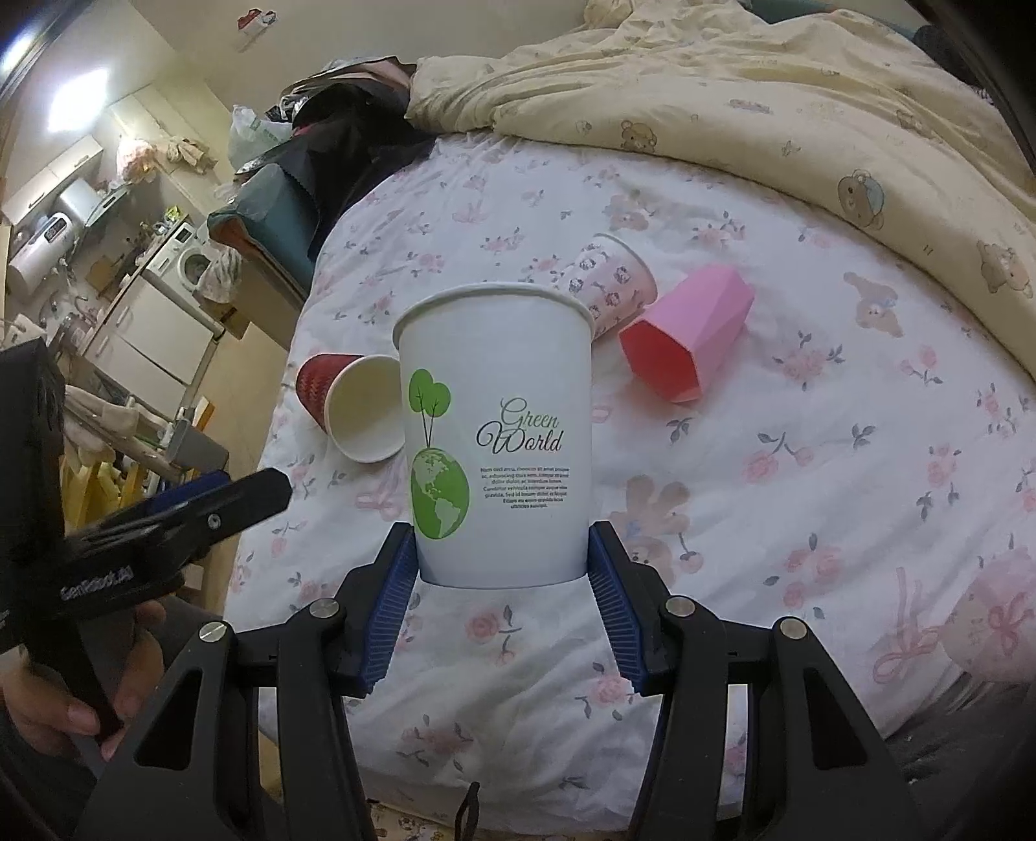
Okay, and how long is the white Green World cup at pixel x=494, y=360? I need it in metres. 0.080
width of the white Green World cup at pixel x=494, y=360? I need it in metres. 0.052
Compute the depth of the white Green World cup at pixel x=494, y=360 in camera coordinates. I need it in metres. 0.102
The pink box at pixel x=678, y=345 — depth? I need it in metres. 0.208
